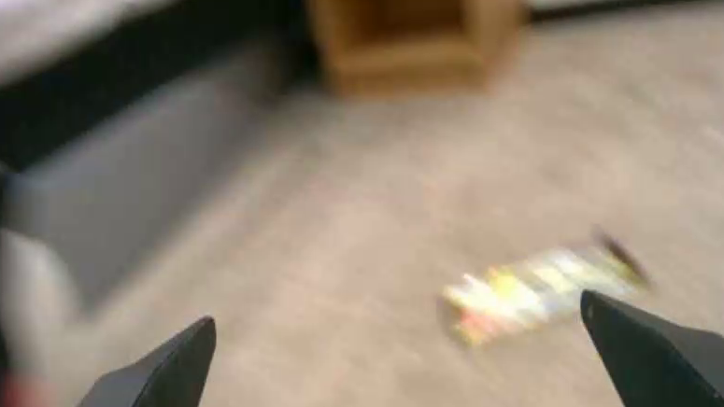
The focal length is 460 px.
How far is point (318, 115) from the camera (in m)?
1.12
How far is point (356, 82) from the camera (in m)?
1.13
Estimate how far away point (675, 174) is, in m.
0.60
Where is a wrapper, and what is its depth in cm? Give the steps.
Position in the image: (540, 289)
Edge pixels: (449, 318), (634, 259)
Size in the image = sqrt((634 - 449)^2 + (318 - 259)^2) = 194 px
Real size ≈ 21.2 cm
Distance = focal length * real size / size in the image = 460 * 21.2 / 194 = 50.3 cm
